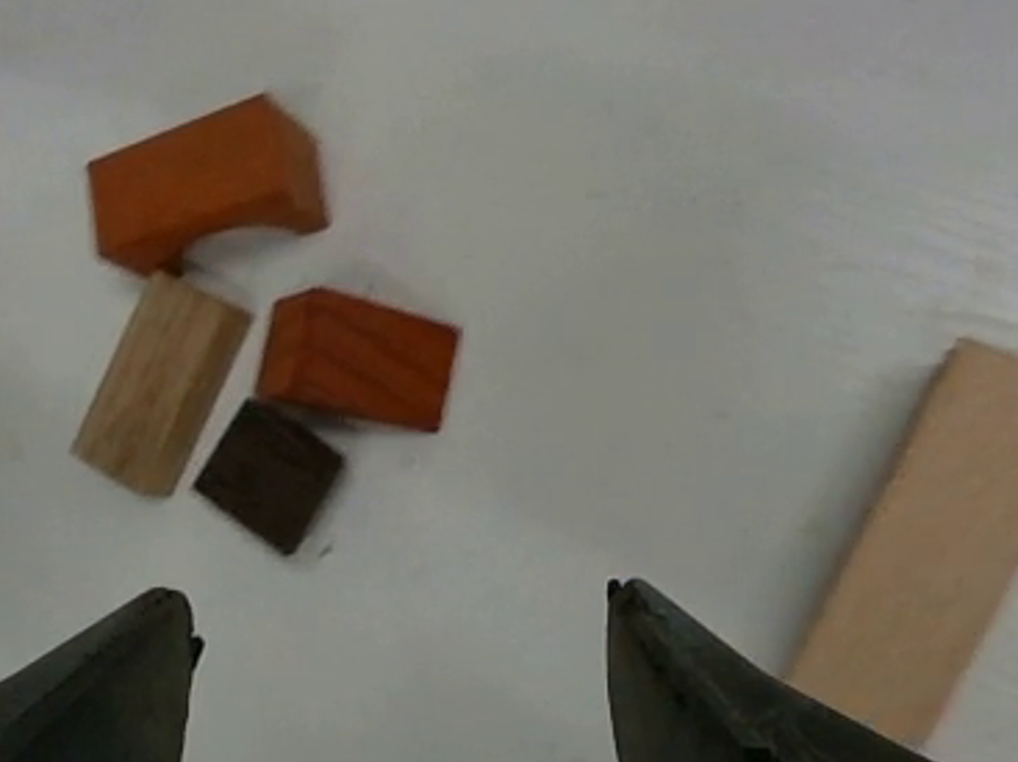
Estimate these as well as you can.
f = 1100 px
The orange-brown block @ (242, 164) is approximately 31 mm in width.
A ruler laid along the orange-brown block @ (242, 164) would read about 64 mm.
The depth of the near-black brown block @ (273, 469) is 290 mm.
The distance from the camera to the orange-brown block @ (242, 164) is 290 mm.
